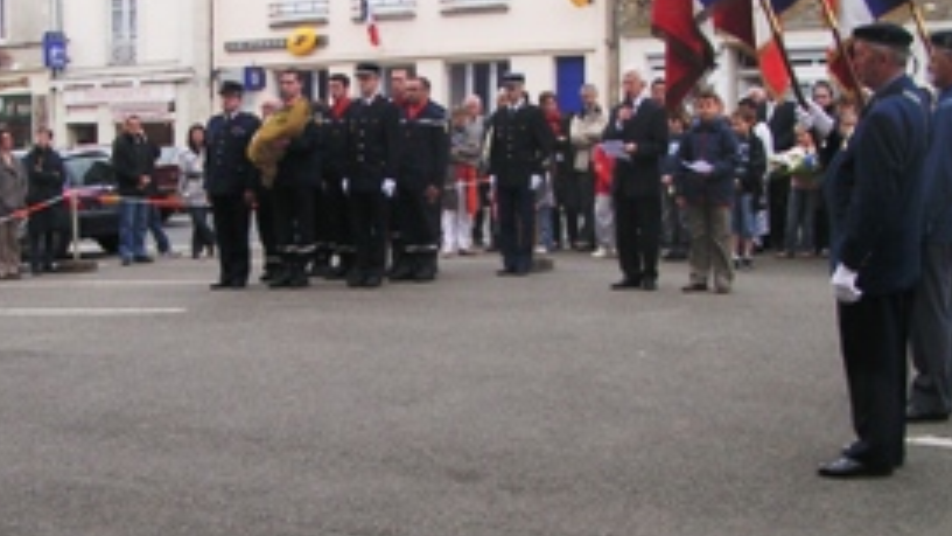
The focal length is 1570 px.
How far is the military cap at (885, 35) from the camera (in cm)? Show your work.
Edges: (853, 29), (913, 41)
Physical size ≈ 23.5 cm
Apparent size = √((913 − 853)² + (41 − 29)²) = 61 px
Distance from the camera = focal length × physical size / apparent size = 1570 × 23.5 / 61 = 604.8 cm
